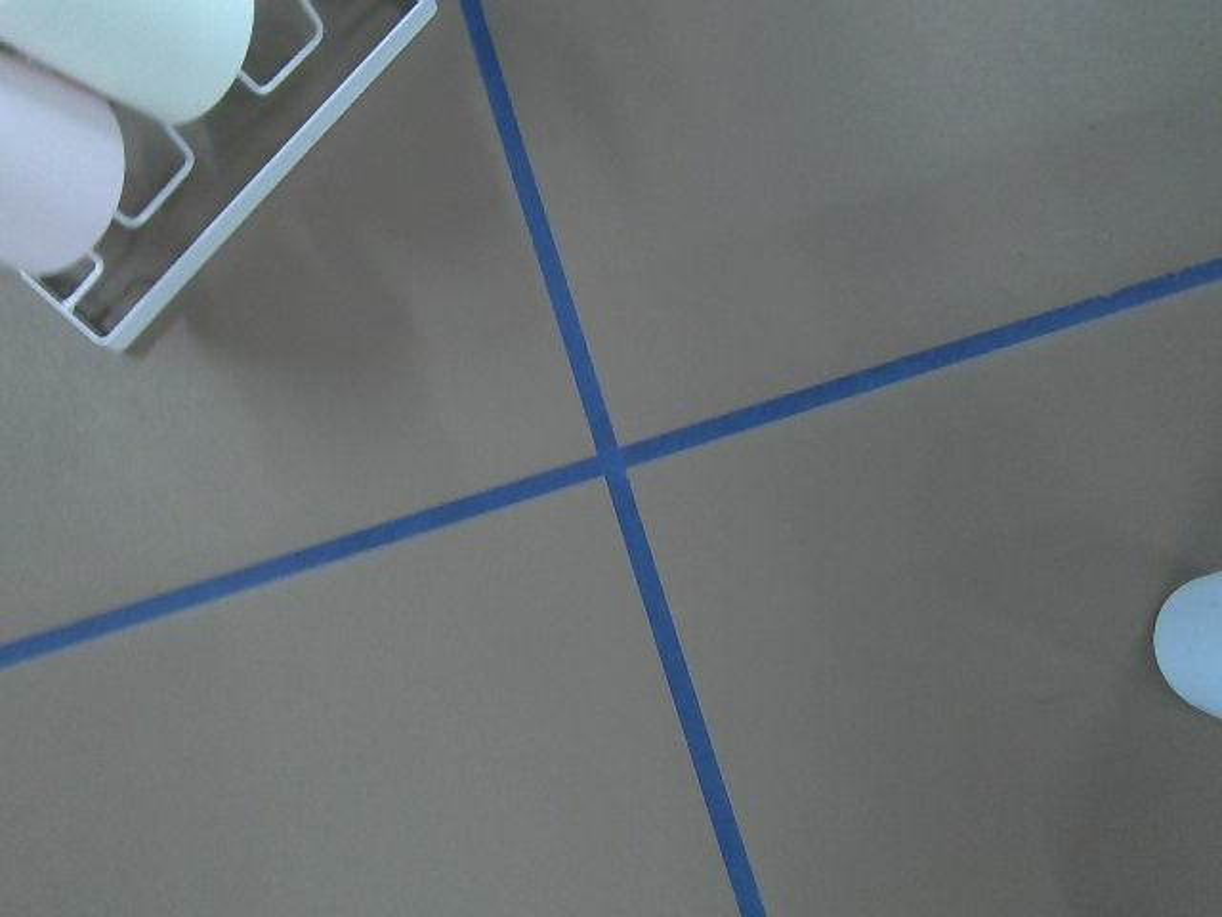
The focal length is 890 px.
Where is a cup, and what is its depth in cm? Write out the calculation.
Position in the image: (62, 142)
Edges: (62, 79), (62, 268)
Size in pixels = 268 − 79 = 189 px
Physical size ≈ 6.7 cm
Distance = focal length × physical size ÷ size in pixels = 890 × 6.7 ÷ 189 = 31.6 cm
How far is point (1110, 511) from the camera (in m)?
0.386
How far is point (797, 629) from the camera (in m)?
0.386
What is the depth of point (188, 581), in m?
0.402
